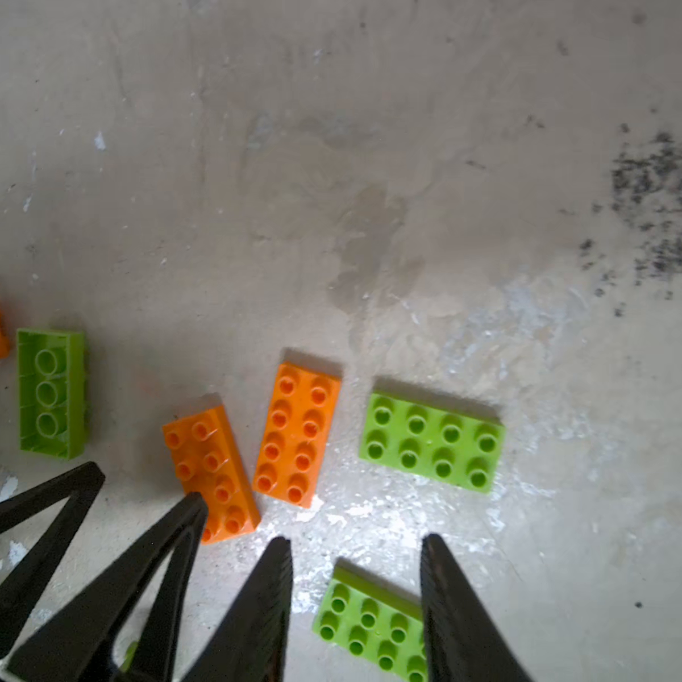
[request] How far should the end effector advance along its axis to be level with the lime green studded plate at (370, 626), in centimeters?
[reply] 5.0cm
